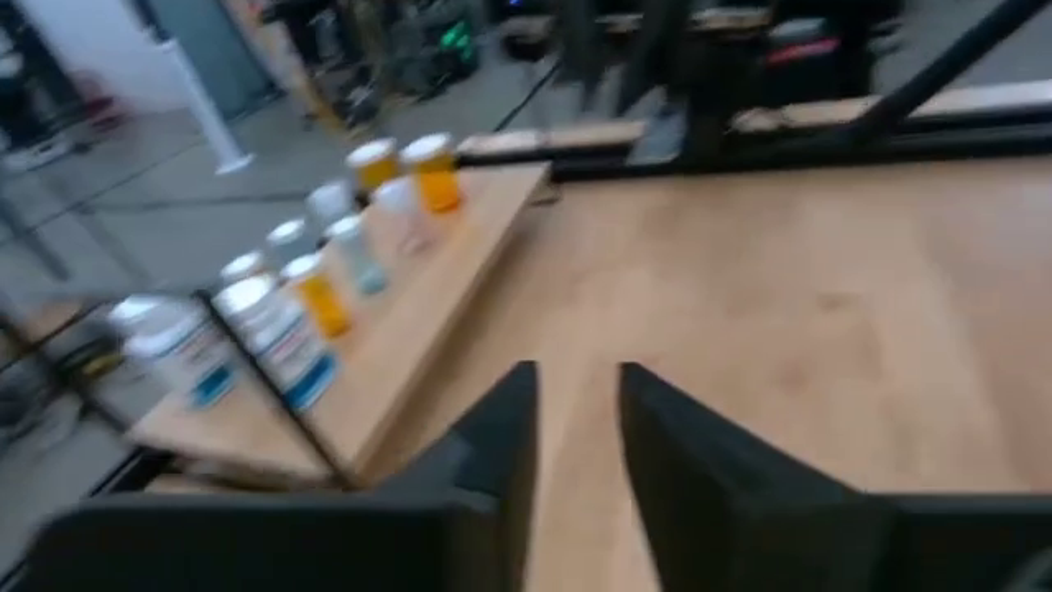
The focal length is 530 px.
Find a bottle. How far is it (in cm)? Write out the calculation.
Position in the image: (268, 318)
Edges: (240, 282), (323, 391)
Size in the image = sqrt((323 - 240)^2 + (391 - 282)^2) = 137 px
True size ≈ 8.7 cm
Depth = focal length * true size / size in the image = 530 * 8.7 / 137 = 33.7 cm
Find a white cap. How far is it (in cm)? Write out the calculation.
Position in the image: (433, 145)
Edges: (401, 158), (451, 137)
Size in the image = sqrt((451 - 401)^2 + (158 - 137)^2) = 54 px
True size ≈ 5.5 cm
Depth = focal length * true size / size in the image = 530 * 5.5 / 54 = 54.0 cm
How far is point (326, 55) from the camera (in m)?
4.443
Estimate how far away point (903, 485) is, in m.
0.270
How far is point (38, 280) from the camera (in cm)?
302.6
